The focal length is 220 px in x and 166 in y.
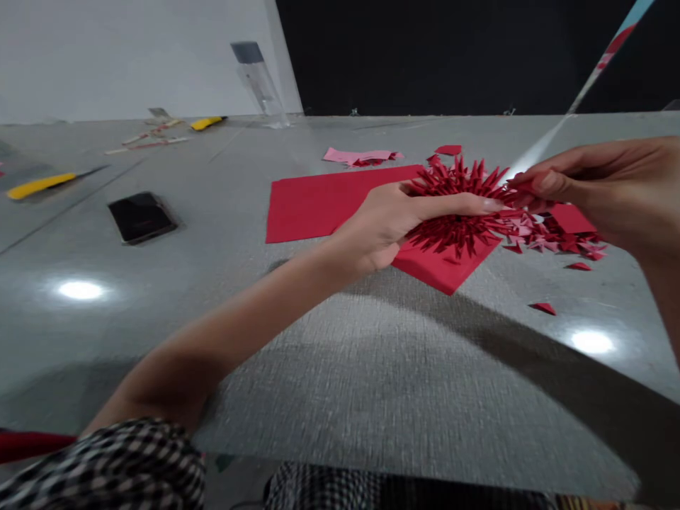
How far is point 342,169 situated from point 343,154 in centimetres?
6.4

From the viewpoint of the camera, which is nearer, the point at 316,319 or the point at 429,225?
the point at 429,225

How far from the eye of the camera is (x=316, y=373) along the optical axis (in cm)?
23.1

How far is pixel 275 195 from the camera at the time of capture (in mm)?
451

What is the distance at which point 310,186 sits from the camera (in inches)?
17.97

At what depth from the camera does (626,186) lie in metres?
0.103

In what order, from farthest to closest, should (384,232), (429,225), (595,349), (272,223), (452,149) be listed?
1. (452,149)
2. (272,223)
3. (595,349)
4. (429,225)
5. (384,232)

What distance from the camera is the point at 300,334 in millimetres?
262

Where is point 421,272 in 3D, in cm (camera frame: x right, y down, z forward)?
(11.0, 3.0, 28.4)

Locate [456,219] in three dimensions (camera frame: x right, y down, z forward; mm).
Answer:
(84, -34, 149)

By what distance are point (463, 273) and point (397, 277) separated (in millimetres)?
88

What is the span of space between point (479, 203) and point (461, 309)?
0.180m

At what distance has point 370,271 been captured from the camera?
6.30 inches

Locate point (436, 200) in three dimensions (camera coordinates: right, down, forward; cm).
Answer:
(6.1, -4.5, 13.3)

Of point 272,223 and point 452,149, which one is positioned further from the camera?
point 452,149

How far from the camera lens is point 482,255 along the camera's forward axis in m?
0.285

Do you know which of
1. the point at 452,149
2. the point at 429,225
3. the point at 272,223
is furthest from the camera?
the point at 452,149

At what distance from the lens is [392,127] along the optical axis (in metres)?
0.580

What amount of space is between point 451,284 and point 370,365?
0.156 metres

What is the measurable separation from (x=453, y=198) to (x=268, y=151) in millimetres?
573

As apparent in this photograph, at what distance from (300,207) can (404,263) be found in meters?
0.237

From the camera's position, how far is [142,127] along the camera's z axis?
2.532ft

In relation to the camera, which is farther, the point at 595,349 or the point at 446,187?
the point at 595,349
